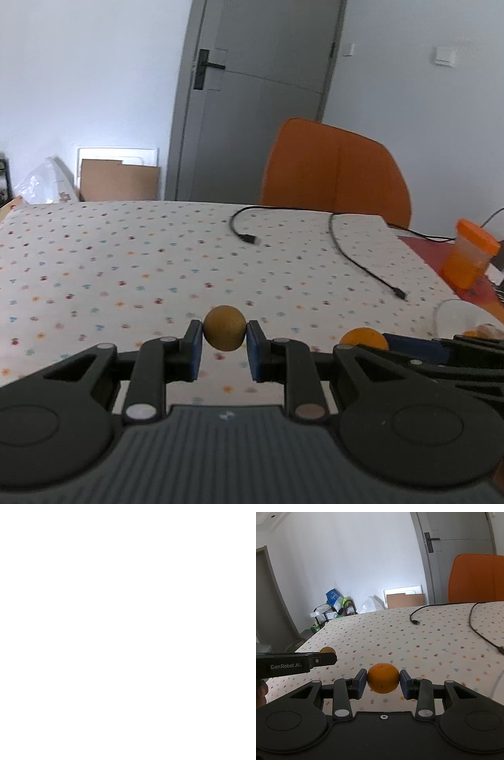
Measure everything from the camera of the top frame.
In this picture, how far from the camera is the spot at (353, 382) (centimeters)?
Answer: Around 7.2cm.
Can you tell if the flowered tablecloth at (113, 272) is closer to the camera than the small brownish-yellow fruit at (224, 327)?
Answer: No.
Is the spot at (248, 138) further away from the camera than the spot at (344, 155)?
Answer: Yes.
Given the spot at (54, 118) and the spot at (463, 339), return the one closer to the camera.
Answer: The spot at (463, 339).
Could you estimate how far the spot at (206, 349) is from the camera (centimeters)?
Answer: Around 22.4cm.
